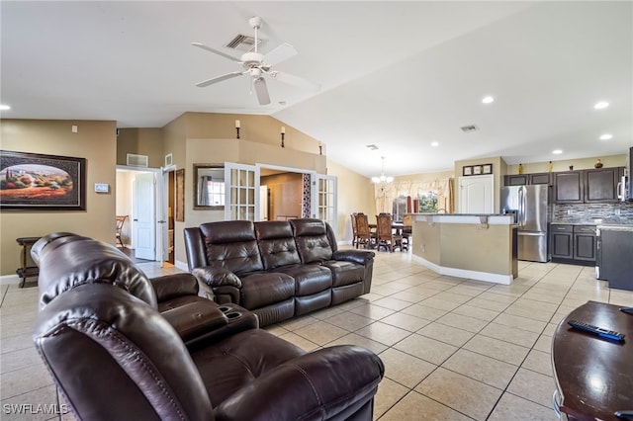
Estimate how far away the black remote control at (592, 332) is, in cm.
134.9
